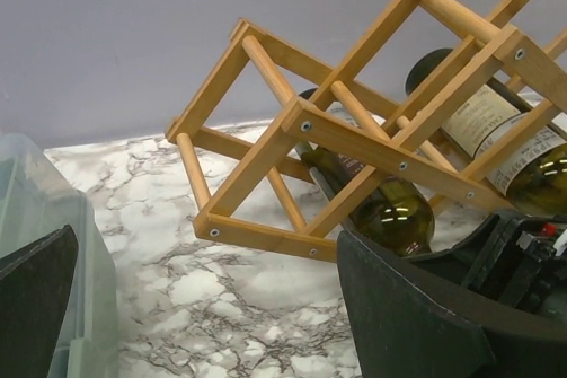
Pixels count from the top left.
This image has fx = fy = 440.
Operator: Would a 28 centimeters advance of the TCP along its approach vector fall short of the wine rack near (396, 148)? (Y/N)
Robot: N
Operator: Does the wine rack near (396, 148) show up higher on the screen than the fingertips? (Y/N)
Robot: Y
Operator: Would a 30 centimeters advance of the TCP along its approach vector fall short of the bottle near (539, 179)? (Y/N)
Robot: N
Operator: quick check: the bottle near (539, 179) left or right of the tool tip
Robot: right
